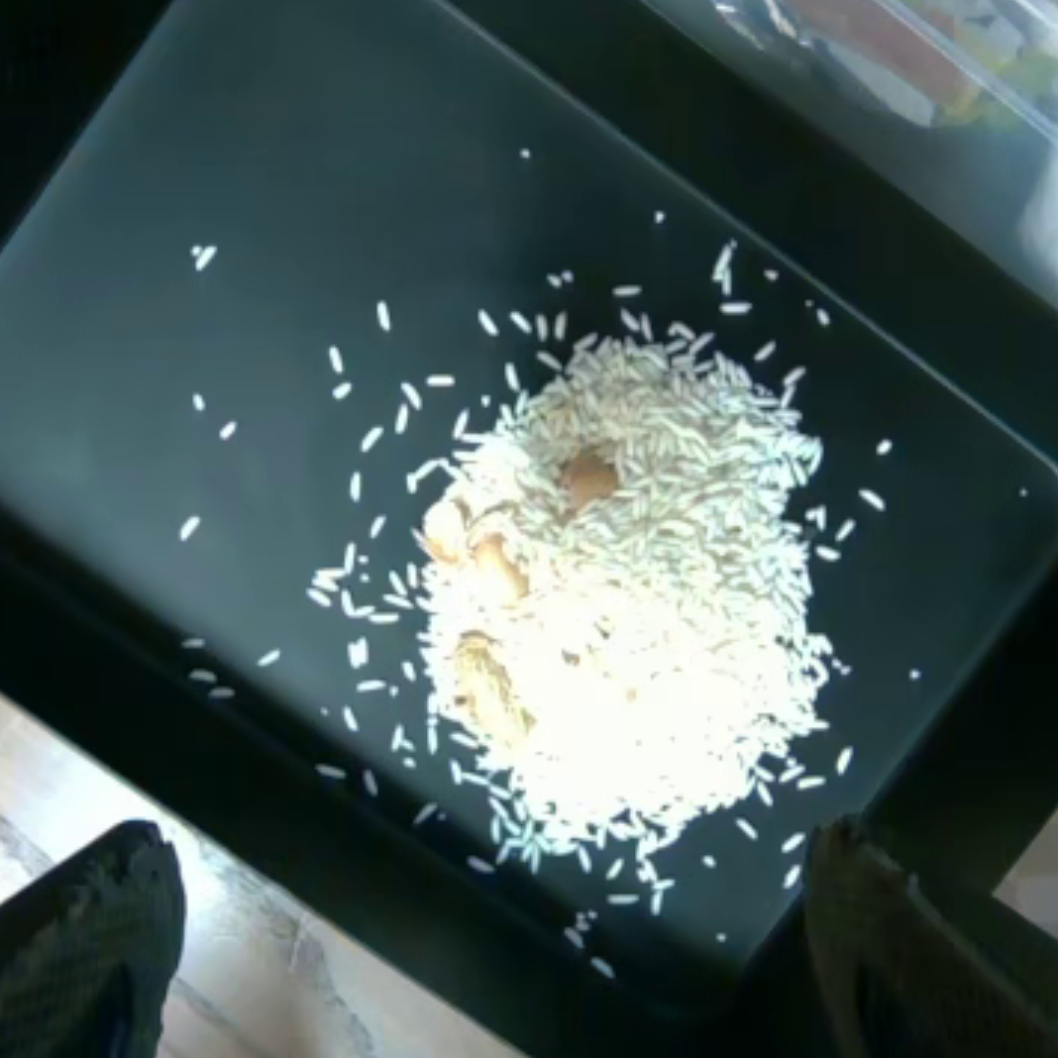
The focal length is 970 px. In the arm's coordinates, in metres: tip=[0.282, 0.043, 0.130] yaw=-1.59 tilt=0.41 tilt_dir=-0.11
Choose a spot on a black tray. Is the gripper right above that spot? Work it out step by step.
Black tray: at (310, 138)
Where the gripper would land: (459, 645)
Gap right in the image ≈ -0.035 m
Gap up in the image ≈ 0.117 m
Image right, in the arm's axes = (cos(yaw), sin(yaw)) = (cos(-1.59), sin(-1.59)) = (-0.019, -1.000)
Image up, in the arm's axes = (-sin(yaw), cos(yaw)) = (1.000, -0.019)
Move = gap right × image right + gap up × image up = -0.035 × (-0.019, -1.000) + 0.117 × (1.000, -0.019) = (0.118, 0.033) m
Goal = tip + move = (0.282, 0.043) + (0.118, 0.033) = (0.400, 0.076) m
Length of the move = √(0.118² + 0.033²) = 0.123 m
Lined up (within 0.02 m)? 0.123 ≥ 0.02, so no
